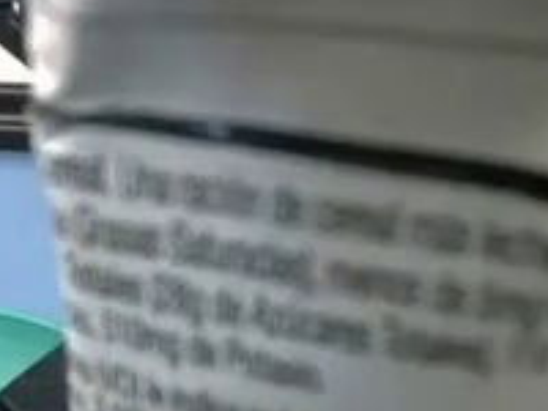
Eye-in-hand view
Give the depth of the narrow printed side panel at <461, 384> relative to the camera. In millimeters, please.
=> 48 millimeters
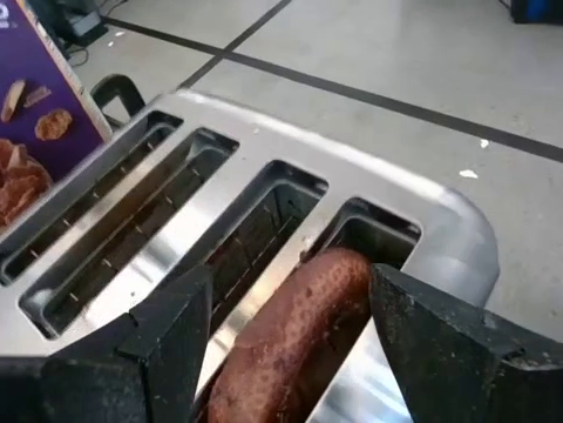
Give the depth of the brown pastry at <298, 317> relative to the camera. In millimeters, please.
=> 138 millimeters
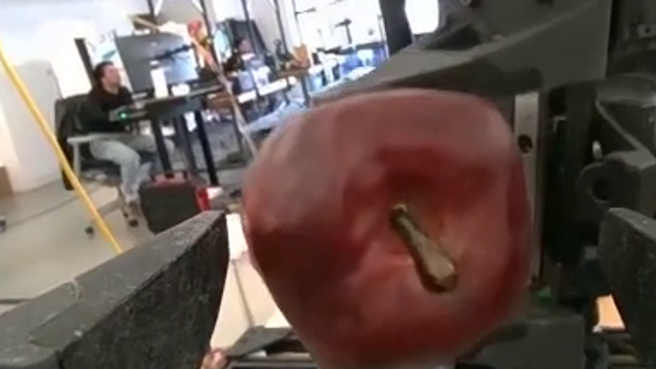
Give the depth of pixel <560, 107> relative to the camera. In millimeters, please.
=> 161 millimeters
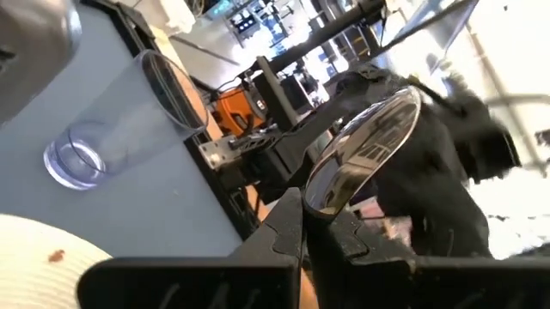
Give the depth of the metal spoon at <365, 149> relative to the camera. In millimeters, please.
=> 81 millimeters
